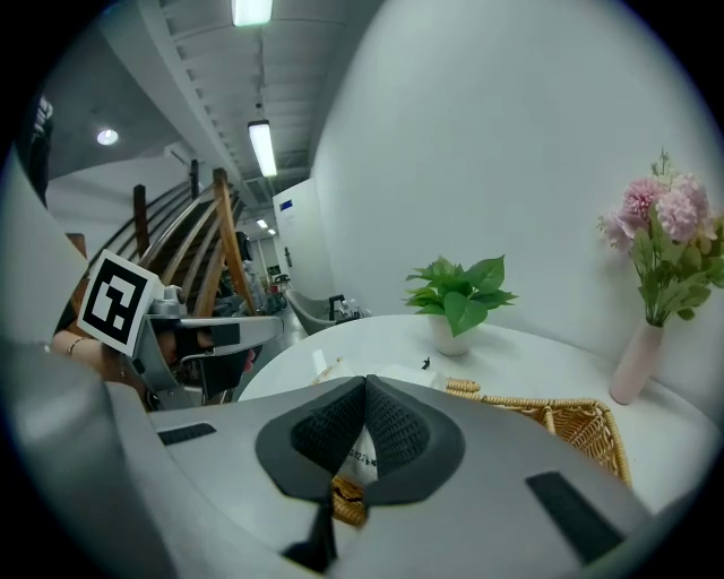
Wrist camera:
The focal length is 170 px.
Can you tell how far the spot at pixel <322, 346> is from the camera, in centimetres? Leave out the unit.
42.9
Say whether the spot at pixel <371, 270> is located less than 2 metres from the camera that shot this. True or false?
True.
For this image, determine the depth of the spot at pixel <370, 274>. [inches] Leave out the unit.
44.2
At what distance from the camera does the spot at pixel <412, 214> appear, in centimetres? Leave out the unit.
59.6
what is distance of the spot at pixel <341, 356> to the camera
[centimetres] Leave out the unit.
37.9
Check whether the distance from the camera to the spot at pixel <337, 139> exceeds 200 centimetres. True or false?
False.
